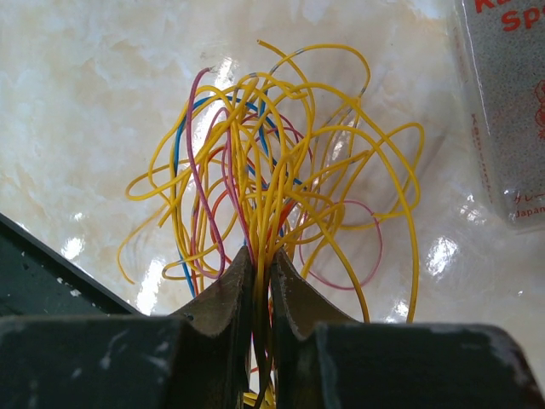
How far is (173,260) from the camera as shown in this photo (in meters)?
0.245

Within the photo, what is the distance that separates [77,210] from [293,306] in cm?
24.4

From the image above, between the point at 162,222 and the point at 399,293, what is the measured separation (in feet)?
0.523

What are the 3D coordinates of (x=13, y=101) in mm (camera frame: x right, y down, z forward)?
(-207, -84, 263)

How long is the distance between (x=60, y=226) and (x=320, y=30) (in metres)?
0.250

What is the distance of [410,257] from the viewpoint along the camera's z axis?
0.191 m

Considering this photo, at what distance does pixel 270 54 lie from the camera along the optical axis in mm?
193

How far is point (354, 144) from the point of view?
0.618 feet

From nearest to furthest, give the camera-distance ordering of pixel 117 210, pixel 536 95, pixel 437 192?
pixel 536 95
pixel 437 192
pixel 117 210

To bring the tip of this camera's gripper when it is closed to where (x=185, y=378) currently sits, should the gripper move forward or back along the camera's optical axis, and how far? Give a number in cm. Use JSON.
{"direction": "back", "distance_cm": 11.7}

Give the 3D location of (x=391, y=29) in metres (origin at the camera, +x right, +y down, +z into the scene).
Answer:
(0.062, -0.092, 0.171)

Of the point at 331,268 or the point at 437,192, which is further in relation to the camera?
the point at 331,268

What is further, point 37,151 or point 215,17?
point 37,151

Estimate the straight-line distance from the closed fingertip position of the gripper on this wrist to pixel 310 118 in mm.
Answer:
78

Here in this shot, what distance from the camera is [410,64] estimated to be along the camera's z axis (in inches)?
6.76

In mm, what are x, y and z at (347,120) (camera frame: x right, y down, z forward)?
(42, -49, 187)

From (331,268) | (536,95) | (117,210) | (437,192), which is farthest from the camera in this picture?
(117,210)

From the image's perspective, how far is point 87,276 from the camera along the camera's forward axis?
0.277 meters

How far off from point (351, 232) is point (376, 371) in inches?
6.78

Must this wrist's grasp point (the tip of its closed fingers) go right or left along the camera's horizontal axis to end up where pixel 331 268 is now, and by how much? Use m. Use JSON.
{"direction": "right", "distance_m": 0.040}

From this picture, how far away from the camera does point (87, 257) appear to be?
272 mm

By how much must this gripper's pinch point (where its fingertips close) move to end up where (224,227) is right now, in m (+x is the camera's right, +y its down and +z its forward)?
(-0.029, -0.007, 0.077)

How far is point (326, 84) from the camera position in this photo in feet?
0.611

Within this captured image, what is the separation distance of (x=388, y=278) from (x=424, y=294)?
0.071 feet

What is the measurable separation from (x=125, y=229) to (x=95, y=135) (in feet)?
0.240

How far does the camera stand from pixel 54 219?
0.903 feet

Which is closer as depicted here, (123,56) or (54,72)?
(123,56)
